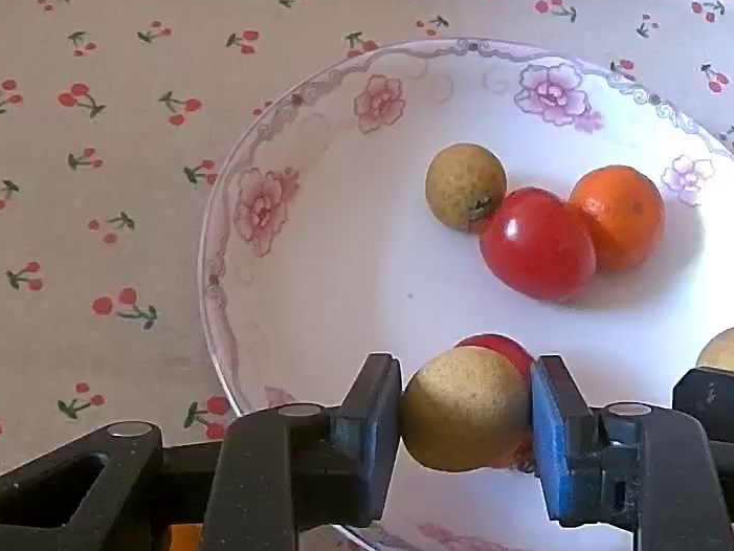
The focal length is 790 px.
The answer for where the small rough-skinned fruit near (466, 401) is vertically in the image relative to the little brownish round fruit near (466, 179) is down.
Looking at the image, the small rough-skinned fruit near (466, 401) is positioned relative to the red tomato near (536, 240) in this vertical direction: down.
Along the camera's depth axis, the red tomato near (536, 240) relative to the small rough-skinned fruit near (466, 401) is farther.
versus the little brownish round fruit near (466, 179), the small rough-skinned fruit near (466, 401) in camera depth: closer
